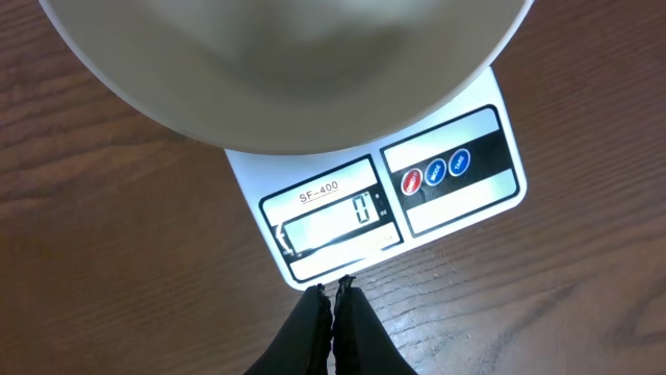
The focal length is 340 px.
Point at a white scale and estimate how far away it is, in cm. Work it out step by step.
Position in the image: (352, 204)
Endpoints: (257, 222), (515, 141)
Apparent size = sqrt((515 - 257)**2 + (222 - 141)**2) = 270 px
True size ~ 15.0 cm
Depth = focal length * true size / apparent size = 340 * 15.0 / 270 = 18.9 cm
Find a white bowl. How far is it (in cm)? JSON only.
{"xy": [269, 76], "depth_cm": 16.4}
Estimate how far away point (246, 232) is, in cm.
20.9
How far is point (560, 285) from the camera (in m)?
0.211
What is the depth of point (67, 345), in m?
0.216
